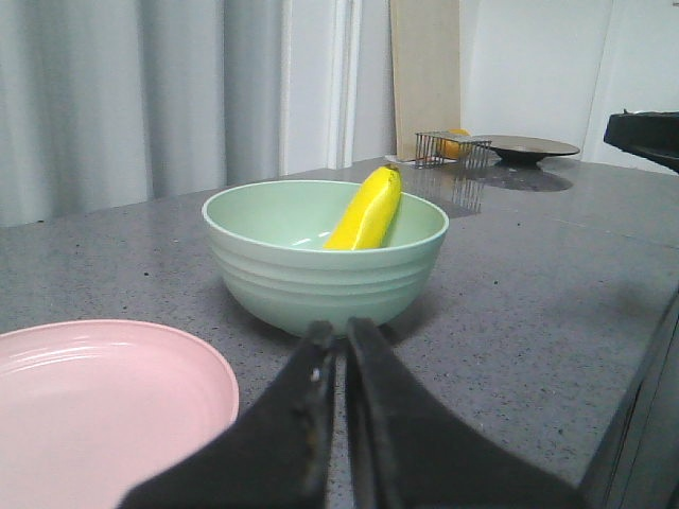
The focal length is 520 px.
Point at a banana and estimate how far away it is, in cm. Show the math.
Location: (362, 228)
Edge pixels: (350, 201), (388, 225)
Size in pixels = √((388 - 350)² + (225 - 201)²) = 45 px
Physical size ≈ 4.1 cm
Distance from the camera = focal length · physical size / size in pixels = 520 · 4.1 / 45 = 47.4 cm
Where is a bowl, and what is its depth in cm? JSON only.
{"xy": [270, 228], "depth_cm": 50.6}
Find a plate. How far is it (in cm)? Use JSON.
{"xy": [109, 400], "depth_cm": 32.1}
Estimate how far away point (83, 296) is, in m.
0.449
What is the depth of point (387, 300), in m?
0.376
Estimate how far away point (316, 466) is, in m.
0.059
